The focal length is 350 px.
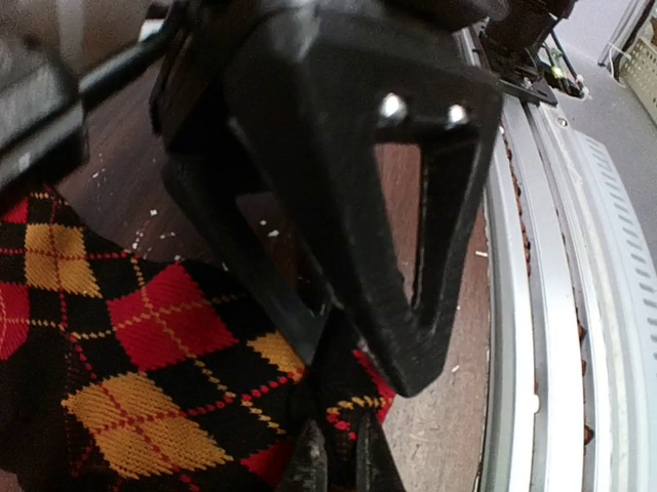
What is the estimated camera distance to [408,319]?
0.07 metres

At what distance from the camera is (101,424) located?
0.08 metres

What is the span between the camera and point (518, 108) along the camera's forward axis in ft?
0.78

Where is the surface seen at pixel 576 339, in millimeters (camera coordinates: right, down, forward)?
(113, 40, 133)

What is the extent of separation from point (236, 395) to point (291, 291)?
36 millimetres

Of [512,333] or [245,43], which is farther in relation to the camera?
[512,333]

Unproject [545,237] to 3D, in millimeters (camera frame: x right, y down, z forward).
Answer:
(113, -10, 164)

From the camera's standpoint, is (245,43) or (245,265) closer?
(245,43)

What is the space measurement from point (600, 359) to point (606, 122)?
10.99 inches

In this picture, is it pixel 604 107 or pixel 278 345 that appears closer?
pixel 278 345

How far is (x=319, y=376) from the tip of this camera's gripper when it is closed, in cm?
1.9

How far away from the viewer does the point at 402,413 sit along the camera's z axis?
0.363 feet

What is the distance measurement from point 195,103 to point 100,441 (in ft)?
0.33

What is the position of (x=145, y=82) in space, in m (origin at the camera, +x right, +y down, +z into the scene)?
(-0.137, -0.123, 0.197)

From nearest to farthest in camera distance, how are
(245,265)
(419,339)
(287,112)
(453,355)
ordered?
(287,112) → (419,339) → (245,265) → (453,355)

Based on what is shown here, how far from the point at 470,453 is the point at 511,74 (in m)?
0.30

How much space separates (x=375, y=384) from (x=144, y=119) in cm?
19.2

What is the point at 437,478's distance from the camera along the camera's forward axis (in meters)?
0.10

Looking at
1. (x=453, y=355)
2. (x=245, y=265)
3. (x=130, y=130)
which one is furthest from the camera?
(x=130, y=130)

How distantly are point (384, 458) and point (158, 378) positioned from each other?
0.231 feet

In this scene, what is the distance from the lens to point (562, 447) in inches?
4.17

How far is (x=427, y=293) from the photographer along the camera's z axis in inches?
2.91

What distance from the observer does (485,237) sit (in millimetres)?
159

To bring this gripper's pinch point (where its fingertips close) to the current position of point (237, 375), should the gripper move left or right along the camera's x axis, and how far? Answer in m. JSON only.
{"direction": "left", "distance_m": 0.031}

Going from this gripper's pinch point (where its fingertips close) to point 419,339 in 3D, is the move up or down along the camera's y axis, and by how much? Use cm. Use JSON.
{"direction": "up", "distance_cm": 3.4}

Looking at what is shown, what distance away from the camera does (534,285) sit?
147 millimetres

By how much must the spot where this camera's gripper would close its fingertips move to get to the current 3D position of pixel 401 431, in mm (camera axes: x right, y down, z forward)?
(21, 8, 14)
